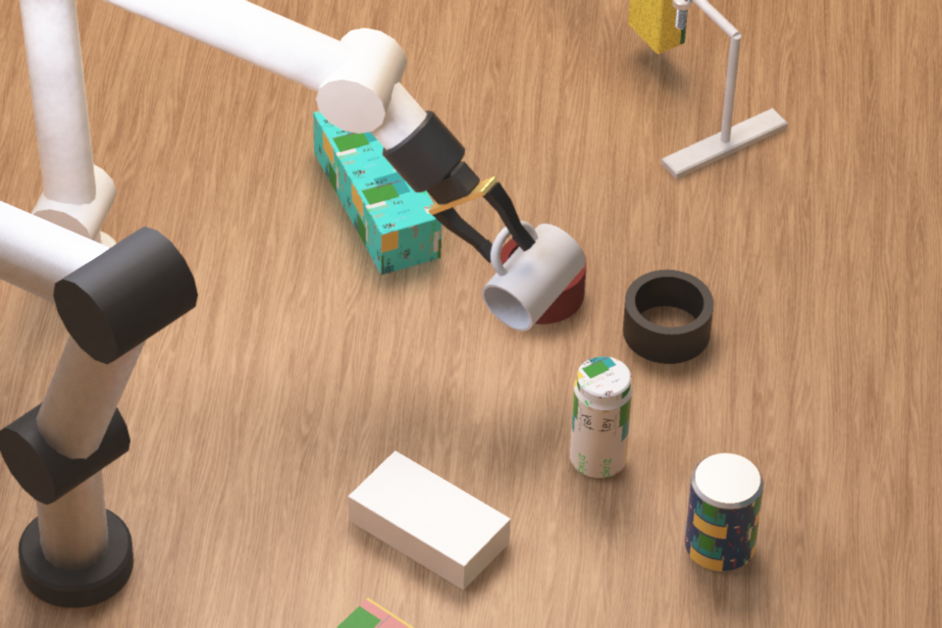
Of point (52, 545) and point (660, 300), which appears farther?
point (660, 300)

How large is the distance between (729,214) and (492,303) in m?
0.415

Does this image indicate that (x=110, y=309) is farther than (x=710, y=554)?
No

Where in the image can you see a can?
(723, 511)

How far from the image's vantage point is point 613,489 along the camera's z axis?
11.695ft

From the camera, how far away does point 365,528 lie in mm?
3516

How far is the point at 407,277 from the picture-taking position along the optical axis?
377.0cm

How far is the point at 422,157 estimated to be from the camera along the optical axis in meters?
3.472

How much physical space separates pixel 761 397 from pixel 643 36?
1.771 feet

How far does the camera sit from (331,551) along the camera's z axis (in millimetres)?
3499

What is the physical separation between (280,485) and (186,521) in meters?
0.108

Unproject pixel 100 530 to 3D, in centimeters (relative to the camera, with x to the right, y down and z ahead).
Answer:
(-37.5, 21.9, 341.3)

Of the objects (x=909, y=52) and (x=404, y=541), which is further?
(x=909, y=52)

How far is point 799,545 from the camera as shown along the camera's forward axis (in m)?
3.518

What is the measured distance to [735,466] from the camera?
344.5 cm

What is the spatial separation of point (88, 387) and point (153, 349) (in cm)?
53.5

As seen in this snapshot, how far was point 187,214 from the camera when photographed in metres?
3.830

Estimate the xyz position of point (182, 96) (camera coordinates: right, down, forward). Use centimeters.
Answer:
(-34.0, -25.5, 396.2)
